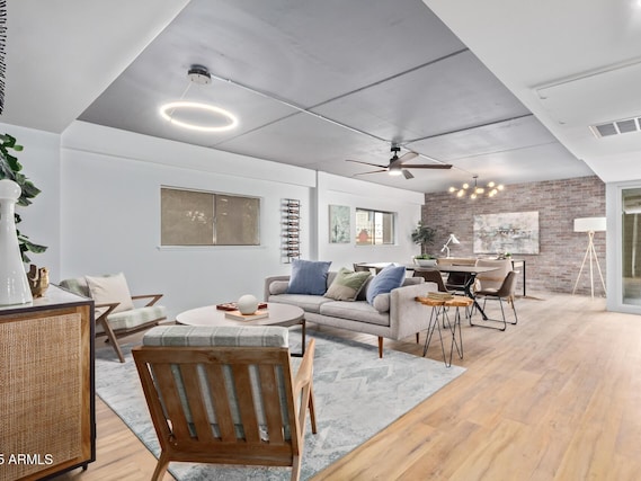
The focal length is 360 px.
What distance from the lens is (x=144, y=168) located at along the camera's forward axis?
502cm

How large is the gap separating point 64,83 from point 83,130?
1.97 m

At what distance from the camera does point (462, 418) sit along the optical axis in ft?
7.69

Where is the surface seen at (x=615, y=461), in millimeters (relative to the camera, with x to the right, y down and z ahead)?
(1590, 1189, 1866)

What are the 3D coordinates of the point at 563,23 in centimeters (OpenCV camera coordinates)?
(122, -109, 174)

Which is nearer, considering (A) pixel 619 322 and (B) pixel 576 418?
(B) pixel 576 418

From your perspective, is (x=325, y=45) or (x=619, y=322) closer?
(x=325, y=45)

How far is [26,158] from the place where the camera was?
3.82 m

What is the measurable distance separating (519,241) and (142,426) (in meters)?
8.71

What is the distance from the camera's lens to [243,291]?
6.10 metres

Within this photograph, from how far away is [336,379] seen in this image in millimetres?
3014

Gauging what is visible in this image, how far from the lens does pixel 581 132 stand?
11.1 feet

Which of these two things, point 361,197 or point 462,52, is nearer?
point 462,52

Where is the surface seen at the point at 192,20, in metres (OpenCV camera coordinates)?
(-0.83, -1.43, 2.36)

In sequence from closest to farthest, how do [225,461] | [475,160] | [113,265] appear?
[225,461], [113,265], [475,160]

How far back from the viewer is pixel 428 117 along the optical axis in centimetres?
405

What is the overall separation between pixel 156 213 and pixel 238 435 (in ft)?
13.8

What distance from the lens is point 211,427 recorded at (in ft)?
5.25

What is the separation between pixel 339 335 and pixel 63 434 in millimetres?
3043

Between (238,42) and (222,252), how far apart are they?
376 cm

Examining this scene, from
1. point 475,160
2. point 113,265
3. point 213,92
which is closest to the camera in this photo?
point 213,92

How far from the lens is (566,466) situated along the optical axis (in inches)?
72.0

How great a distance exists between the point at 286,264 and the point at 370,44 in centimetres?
473
